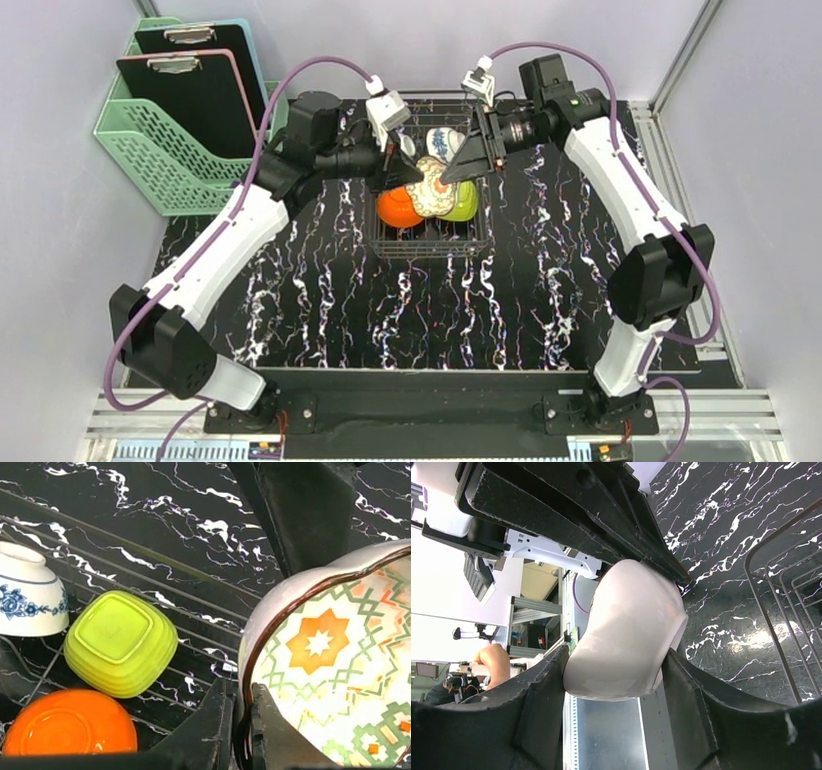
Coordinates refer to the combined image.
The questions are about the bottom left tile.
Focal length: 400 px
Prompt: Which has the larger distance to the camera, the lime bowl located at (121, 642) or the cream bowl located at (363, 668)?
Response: The lime bowl

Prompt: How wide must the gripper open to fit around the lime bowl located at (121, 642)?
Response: 9.6 cm

